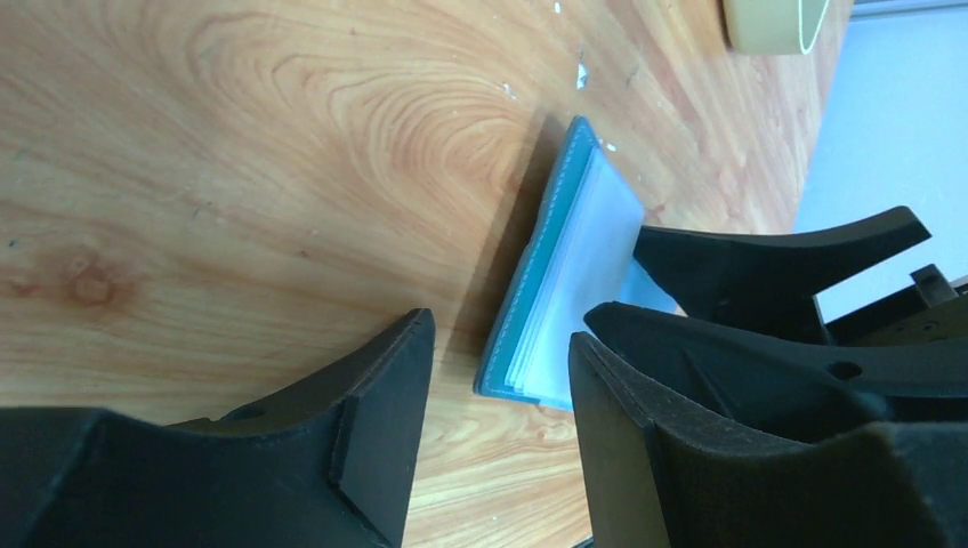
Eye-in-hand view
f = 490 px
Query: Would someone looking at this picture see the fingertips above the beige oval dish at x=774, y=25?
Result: No.
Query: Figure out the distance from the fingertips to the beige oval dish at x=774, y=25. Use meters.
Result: 0.269 m.
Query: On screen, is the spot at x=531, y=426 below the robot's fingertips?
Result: Yes.
